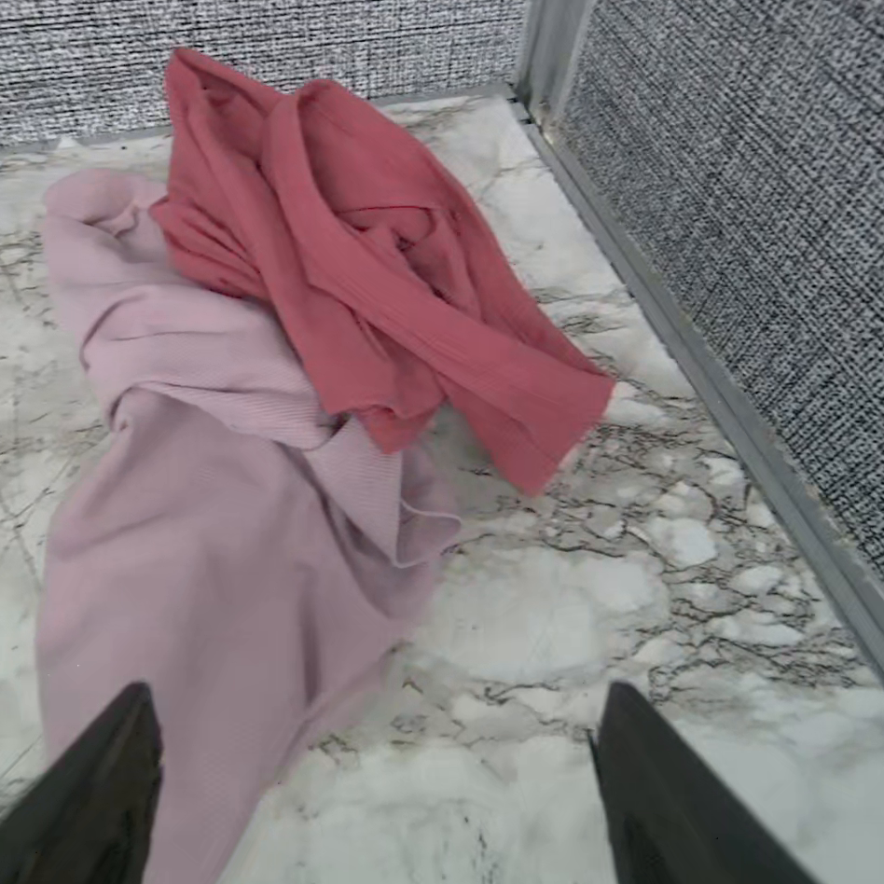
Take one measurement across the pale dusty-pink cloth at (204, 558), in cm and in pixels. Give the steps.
Actual size ≈ 14.7 cm
Opposite edges: (47, 556), (439, 562)
Size in pixels = √((439 − 47)² + (562 − 556)²) = 392 px
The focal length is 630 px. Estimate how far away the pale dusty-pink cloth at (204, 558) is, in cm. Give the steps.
Distance = focal length × actual size ÷ size in pixels = 630 × 14.7 ÷ 392 = 23.6 cm
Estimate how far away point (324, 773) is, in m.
0.234
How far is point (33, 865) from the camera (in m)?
0.063
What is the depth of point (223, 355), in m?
0.258
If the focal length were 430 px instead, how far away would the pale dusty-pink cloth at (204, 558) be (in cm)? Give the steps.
Distance = focal length × actual size ÷ size in pixels = 430 × 14.7 ÷ 392 = 16.1 cm
